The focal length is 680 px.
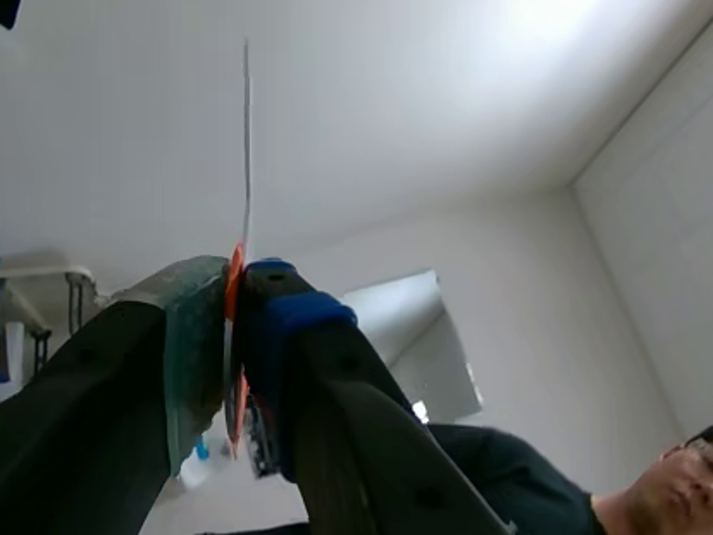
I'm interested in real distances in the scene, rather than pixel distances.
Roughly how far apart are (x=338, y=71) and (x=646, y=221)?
1.251m

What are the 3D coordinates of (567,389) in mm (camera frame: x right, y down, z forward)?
(752, 439, 2482)

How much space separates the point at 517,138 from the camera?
219.9 centimetres

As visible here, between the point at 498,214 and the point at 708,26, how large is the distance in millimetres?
1004

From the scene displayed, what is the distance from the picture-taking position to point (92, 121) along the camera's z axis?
1.507m

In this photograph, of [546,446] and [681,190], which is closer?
[681,190]

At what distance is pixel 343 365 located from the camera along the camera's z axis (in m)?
0.093

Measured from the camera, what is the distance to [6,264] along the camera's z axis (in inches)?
78.13

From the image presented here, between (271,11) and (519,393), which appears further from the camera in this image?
(519,393)

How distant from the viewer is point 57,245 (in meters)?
1.987

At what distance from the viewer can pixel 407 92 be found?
1.775 metres

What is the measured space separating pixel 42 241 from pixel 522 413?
5.650ft

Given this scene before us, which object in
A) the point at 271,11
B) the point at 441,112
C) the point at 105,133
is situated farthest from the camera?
the point at 441,112

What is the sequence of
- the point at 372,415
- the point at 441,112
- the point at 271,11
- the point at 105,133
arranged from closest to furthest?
1. the point at 372,415
2. the point at 271,11
3. the point at 105,133
4. the point at 441,112

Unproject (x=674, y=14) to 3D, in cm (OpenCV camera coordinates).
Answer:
(80.2, -64.2, 176.0)

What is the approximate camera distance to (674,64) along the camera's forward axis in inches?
78.38

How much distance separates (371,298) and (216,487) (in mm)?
900

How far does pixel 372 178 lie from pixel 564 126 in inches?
24.64

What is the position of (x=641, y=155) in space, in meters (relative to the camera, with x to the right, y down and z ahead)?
(0.909, -0.360, 2.230)

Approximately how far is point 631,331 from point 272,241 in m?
1.350

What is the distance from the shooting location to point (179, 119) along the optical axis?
1.600m

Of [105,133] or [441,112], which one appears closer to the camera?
[105,133]

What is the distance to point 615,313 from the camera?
8.407 ft
